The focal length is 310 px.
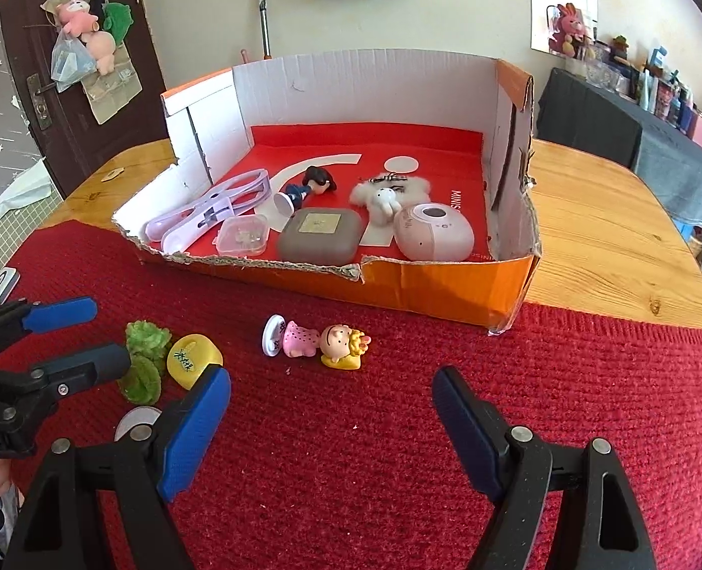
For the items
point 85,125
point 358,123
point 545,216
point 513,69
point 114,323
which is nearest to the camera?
point 513,69

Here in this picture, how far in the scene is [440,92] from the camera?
0.782ft

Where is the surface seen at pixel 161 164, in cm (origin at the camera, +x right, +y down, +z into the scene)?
(-27.9, -18.2, 37.5)

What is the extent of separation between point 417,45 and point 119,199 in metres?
1.14

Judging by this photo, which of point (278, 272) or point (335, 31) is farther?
point (335, 31)

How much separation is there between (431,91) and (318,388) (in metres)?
0.27

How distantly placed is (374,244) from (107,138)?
1.51m

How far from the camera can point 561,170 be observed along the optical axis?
27.6 centimetres

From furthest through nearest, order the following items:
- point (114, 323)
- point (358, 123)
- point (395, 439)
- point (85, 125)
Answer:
point (85, 125) → point (358, 123) → point (114, 323) → point (395, 439)

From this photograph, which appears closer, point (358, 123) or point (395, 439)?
point (395, 439)

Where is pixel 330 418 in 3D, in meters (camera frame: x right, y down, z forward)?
(-0.009, 0.059, 0.129)

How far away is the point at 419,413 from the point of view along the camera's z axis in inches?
5.01

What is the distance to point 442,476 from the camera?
10.7 cm

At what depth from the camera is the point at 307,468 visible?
11.4cm

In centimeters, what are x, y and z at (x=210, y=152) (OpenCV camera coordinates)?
(-14.0, -13.5, 27.0)

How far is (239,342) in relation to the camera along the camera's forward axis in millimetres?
159

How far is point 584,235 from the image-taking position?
0.20 metres

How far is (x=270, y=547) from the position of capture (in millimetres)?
89

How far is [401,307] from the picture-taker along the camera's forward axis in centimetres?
15.8

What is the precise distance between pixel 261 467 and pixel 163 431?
0.06 m

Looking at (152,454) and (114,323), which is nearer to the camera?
(152,454)

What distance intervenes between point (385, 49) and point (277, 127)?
0.15 meters

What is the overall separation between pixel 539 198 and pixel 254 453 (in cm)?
29.2
